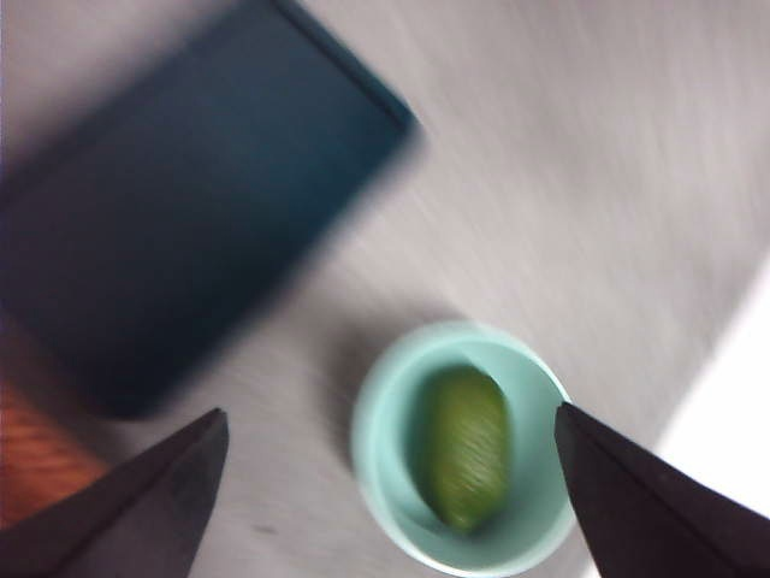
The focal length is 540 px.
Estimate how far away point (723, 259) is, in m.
0.42
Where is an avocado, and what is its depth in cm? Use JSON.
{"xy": [462, 447], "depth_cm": 29.1}
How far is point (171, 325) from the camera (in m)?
0.32
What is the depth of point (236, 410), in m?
0.32
